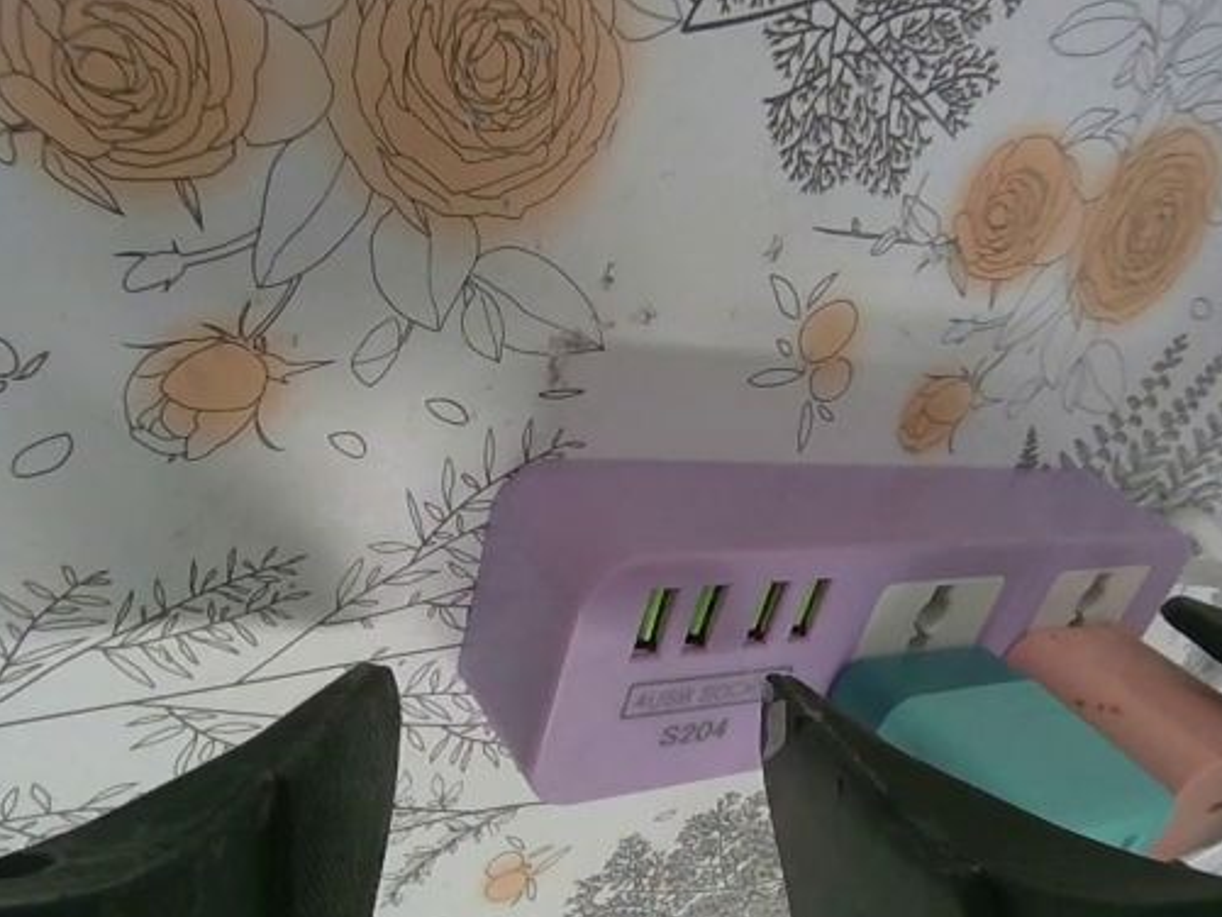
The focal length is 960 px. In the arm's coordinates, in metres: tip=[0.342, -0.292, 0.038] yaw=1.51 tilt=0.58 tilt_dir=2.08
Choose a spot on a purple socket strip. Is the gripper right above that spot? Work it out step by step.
Purple socket strip: at (603, 718)
Spot straight below the gripper: (576, 687)
Error right in the picture ≈ 0.003 m
Error up in the picture ≈ -0.005 m
Picture right, in the arm's axes = (cos(yaw), sin(yaw)) = (cos(1.51), sin(1.51)) = (0.061, 0.998)
Picture up, in the arm's axes = (-sin(yaw), cos(yaw)) = (-0.998, 0.061)
Move = error right · picture right + error up · picture up = 0.003 · (0.061, 0.998) + (-0.005) · (-0.998, 0.061) = (0.005, 0.003) m
Target = tip + move = (0.342, -0.292) + (0.005, 0.003) = (0.347, -0.289) m
Length of the move = √(0.005² + 0.003²) = 0.006 m
Lined up (within 0.02 m)? 0.006 < 0.02, so yes
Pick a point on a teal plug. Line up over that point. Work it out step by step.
Teal plug: at (964, 713)
Spot straight below the gripper: (576, 687)
Error right in the picture ≈ 0.063 m
Error up in the picture ≈ -0.013 m
Picture right, in the arm's axes = (cos(yaw), sin(yaw)) = (cos(1.51), sin(1.51)) = (0.061, 0.998)
Picture up, in the arm's axes = (-sin(yaw), cos(yaw)) = (-0.998, 0.061)
Move = error right · picture right + error up · picture up = 0.063 · (0.061, 0.998) + (-0.013) · (-0.998, 0.061) = (0.017, 0.062) m
Target = tip + move = (0.342, -0.292) + (0.017, 0.062) = (0.359, -0.230) m
Length of the move = √(0.017² + 0.062²) = 0.064 m
Lined up already (within 0.02 m)? 0.064 ≥ 0.02, so no
